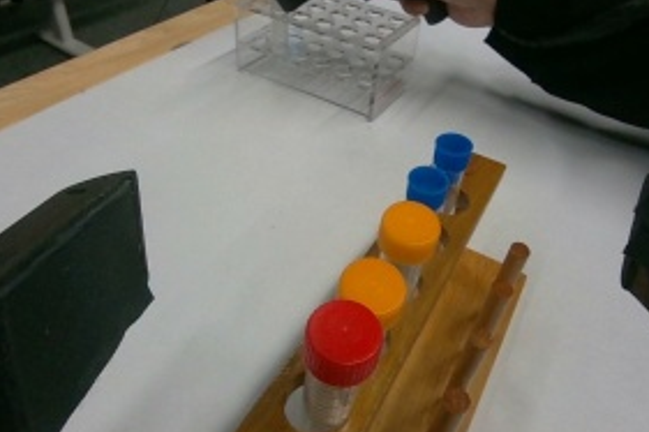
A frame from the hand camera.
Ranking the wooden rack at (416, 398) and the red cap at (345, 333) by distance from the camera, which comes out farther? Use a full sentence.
Comparing the red cap at (345, 333) and the wooden rack at (416, 398), the more distant object is the wooden rack.
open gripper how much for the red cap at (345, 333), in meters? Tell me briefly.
The width of the red cap at (345, 333) is 0.020 m.
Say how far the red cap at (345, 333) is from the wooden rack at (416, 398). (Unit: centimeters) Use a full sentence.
The Euclidean distance from the red cap at (345, 333) to the wooden rack at (416, 398) measures 13.1 cm.
